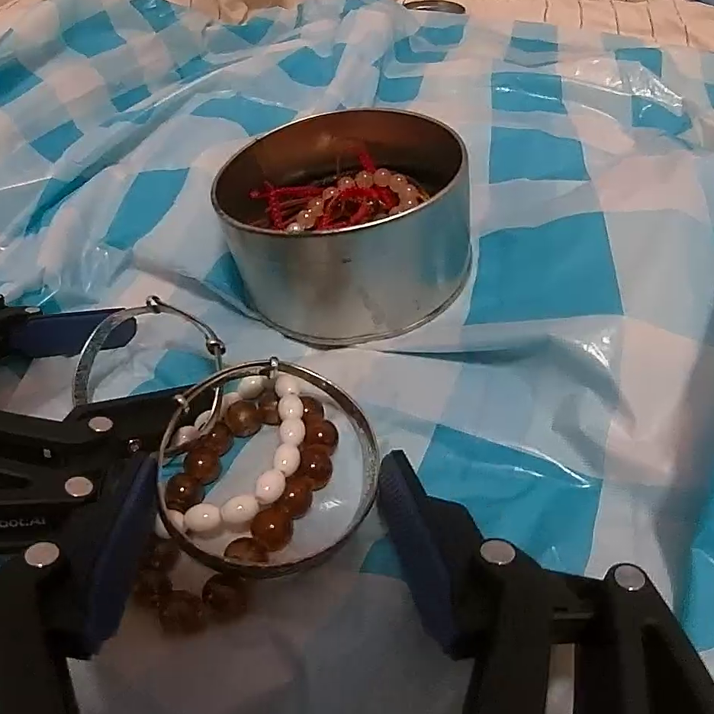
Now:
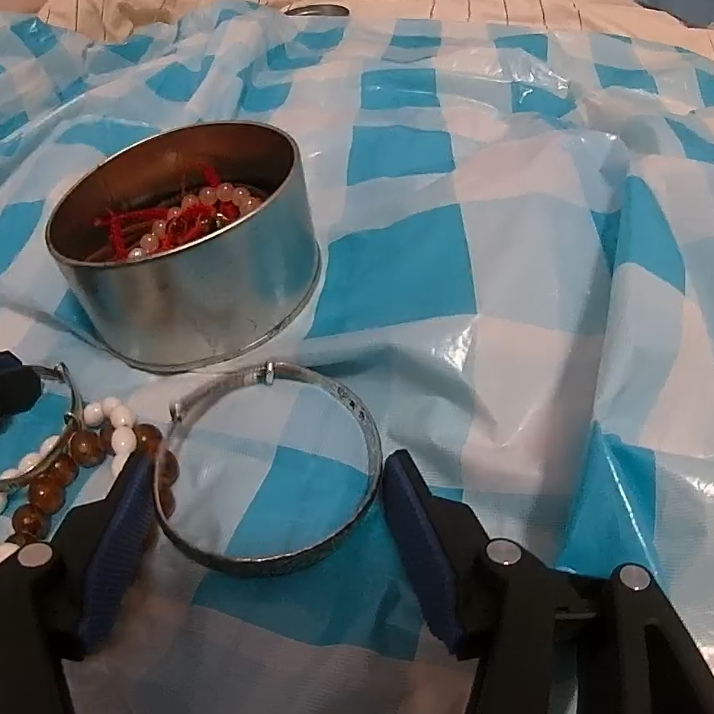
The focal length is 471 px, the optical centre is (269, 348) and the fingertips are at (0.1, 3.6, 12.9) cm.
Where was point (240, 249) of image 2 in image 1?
[413, 233]
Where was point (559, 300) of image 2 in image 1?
[692, 310]
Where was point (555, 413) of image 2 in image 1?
[685, 414]
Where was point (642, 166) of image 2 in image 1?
out of view
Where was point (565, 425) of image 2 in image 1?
[694, 425]
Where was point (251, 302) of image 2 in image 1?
[417, 285]
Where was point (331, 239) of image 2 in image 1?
[481, 233]
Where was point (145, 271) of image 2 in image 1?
[321, 244]
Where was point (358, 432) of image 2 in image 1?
[515, 416]
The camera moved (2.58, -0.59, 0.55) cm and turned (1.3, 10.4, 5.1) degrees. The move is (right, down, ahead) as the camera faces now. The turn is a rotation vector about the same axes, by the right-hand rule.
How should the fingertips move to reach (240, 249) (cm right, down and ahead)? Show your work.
Match in image 1: (413, 233)
Lens distortion: too large to triangulate
Depth: about 13.6 cm
Right of the camera = (x - centre x) * depth / focal length = (240 - 269) * 13.6 / 471 = -0.8 cm
Down from the camera = (y - centre y) * depth / focal length = (249 - 348) * 13.6 / 471 = -2.9 cm
Offset = (right, down, depth) - fingertips = (-0.8, -2.9, 13.6) - (0.1, 3.6, 12.9) = (-0.9, -6.5, 0.7) cm
Is that point where the fingertips would close? no
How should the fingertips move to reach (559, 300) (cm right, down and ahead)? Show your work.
Match in image 1: (692, 310)
Lens distortion: too large to triangulate
Depth: about 12.9 cm
Right of the camera: about 9.2 cm
Down from the camera: about -1.5 cm
Offset = (right, down, depth) - fingertips = (9.2, -1.5, 12.9) - (0.1, 3.6, 12.9) = (9.1, -5.1, 0.0) cm
Is that point where the fingertips would close? no
